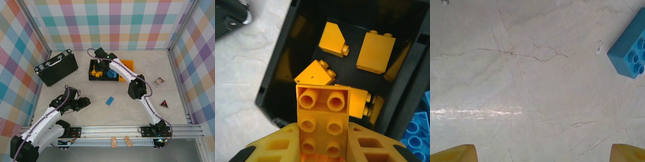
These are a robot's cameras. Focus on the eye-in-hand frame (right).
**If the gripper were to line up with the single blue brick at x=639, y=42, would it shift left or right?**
right

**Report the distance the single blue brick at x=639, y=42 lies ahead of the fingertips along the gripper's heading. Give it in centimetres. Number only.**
14

